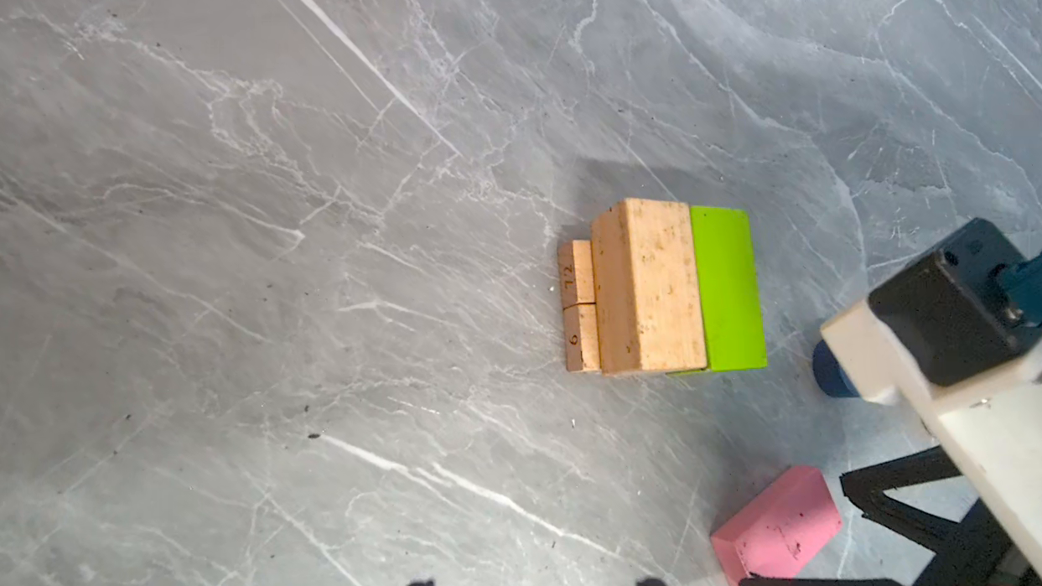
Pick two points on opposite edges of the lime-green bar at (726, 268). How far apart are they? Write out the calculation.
Actual span ≈ 6.0 cm
Edge pixels: (719, 208), (738, 370)
Span in pixels = √((738 − 719)² + (370 − 208)²) = 163 px
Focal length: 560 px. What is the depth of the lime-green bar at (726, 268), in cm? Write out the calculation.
Depth = focal length × actual span / span in pixels = 560 × 6.0 / 163 = 20.6 cm
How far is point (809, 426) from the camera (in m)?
0.283
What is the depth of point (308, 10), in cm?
21.9
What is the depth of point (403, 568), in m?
0.196
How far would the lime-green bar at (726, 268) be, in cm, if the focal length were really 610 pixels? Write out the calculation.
Depth = focal length × actual span / span in pixels = 610 × 6.0 / 163 = 22.5 cm
